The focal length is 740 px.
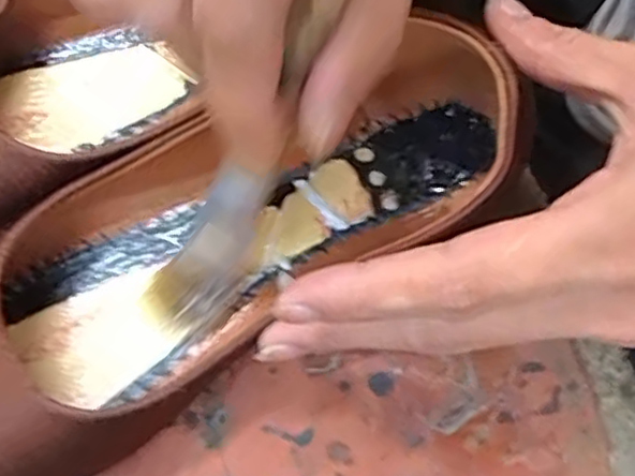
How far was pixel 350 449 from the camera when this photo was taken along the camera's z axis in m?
0.242

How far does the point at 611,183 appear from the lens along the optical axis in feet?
0.566

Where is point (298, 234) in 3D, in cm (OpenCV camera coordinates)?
(-0.6, -0.1, 26.2)

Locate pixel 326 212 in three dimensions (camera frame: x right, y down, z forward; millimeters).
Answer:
(4, -9, 264)

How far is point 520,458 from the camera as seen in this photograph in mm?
237

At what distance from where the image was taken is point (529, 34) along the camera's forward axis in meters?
0.220

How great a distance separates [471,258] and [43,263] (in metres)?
0.156

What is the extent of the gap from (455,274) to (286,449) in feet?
0.333

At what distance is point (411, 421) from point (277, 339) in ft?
0.195

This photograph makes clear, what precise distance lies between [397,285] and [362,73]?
53 mm

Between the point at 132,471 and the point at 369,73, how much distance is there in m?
0.148

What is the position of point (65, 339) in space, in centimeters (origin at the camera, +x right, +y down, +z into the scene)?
(-8.4, 3.4, 25.2)

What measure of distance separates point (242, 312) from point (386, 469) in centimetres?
7.0

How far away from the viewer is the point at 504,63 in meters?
0.220

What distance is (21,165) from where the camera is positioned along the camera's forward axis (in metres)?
0.241

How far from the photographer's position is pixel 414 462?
239 millimetres

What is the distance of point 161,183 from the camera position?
0.265 meters

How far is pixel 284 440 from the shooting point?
24.2cm
